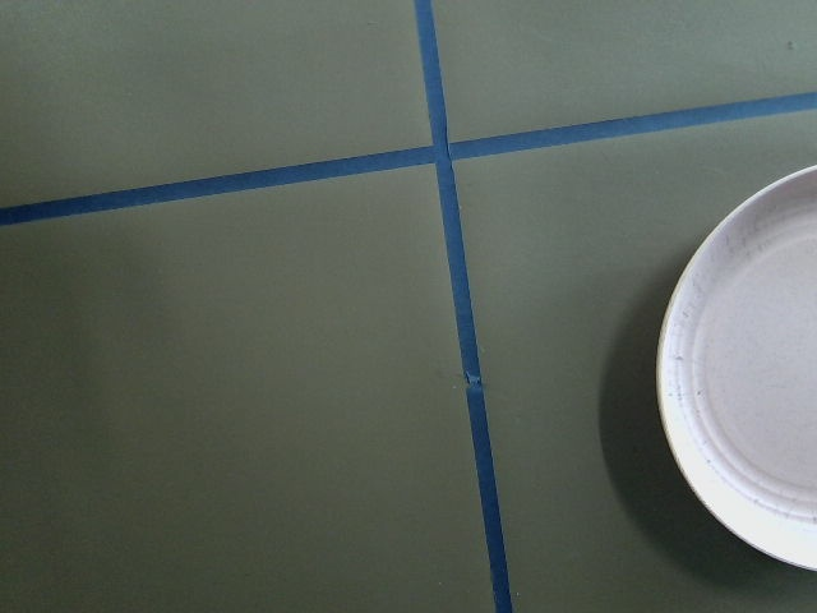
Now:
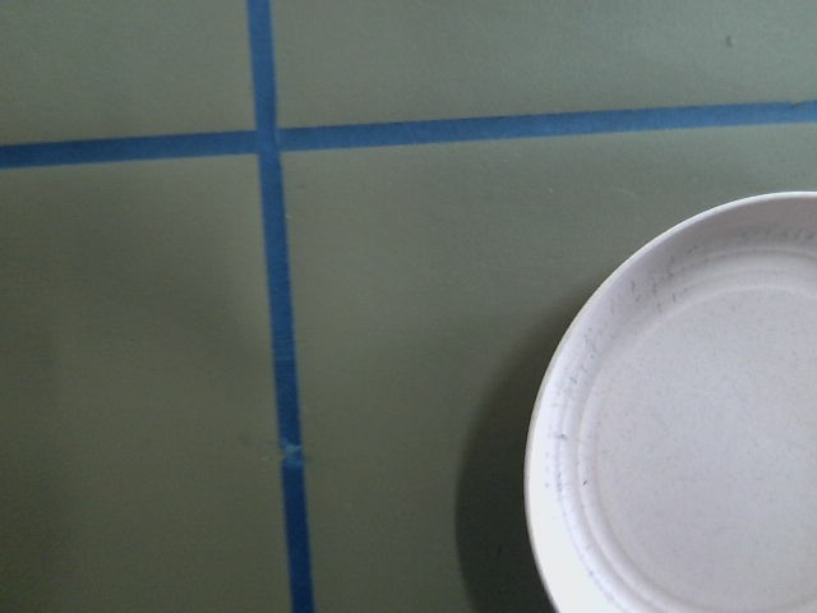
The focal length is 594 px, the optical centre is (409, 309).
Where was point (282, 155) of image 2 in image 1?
[453, 162]
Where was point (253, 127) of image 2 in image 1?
[431, 143]
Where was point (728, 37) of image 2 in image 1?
[789, 43]
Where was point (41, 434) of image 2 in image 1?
[292, 378]
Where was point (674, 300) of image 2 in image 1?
[760, 249]
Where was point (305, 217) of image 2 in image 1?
[473, 207]
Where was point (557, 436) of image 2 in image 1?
[675, 358]
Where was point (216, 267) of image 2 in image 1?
[410, 249]
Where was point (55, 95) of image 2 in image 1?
[289, 132]
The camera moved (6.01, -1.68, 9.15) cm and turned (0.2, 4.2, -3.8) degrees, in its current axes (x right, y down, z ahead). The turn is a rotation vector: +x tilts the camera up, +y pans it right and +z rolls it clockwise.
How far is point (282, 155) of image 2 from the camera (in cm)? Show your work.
Match in image 1: (453, 162)
Lens distortion: small
Without the rotation = (453, 162) rotated by (-0.2, -4.2, 3.8) degrees = (419, 166)
Parallax in x = 419 − 282 = 137 px
Pixels from centre = 419 − 409 = 10 px
Depth = (focal length × move right − pixels from centre × move ahead) ÷ parallax = (594 × 6.01 − 10 × 9.15) ÷ 137 = (3569.94 − 91.5) ÷ 137 = 3478.44 ÷ 137 = 25.4 cm
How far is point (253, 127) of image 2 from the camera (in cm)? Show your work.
Match in image 1: (431, 143)
Lens distortion: small
Without the rotation = (431, 143) rotated by (-0.2, -4.2, 3.8) degrees = (398, 146)
Parallax in x = 398 − 253 = 145 px
Pixels from centre = 398 − 409 = -11 px
Depth = (focal length × move right − pixels from centre × move ahead) ÷ parallax = (594 × 6.01 − (-11) × 9.15) ÷ 145 = (3569.94 − (-100.65)) ÷ 145 = 3670.59 ÷ 145 = 25.3 cm
